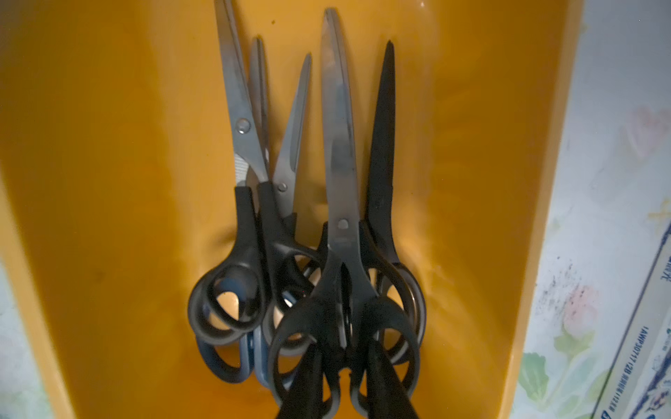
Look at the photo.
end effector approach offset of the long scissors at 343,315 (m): 0.011
